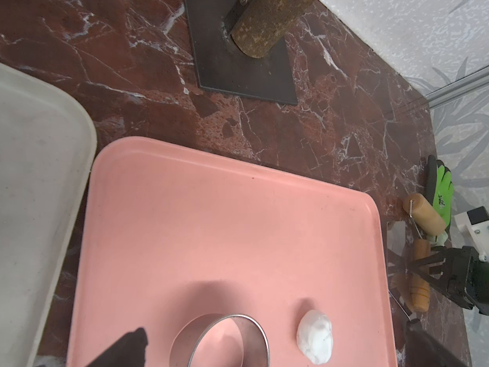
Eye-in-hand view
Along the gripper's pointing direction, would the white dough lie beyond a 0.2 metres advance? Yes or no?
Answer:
No.
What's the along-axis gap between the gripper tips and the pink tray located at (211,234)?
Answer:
The gripper's remaining advance to be level with the pink tray is 0.139 metres.
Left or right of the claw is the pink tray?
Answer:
Relative to my fingers, the pink tray is on my left.
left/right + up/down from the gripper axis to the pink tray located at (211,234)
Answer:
Aligning the claw with the pink tray located at (211,234) in the tool frame takes 0.057 metres left and 0.051 metres down.
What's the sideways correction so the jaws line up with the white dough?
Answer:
The TCP must translate sideways to align with the white dough, by 0.040 metres right.
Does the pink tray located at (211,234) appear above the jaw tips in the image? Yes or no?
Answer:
Yes.
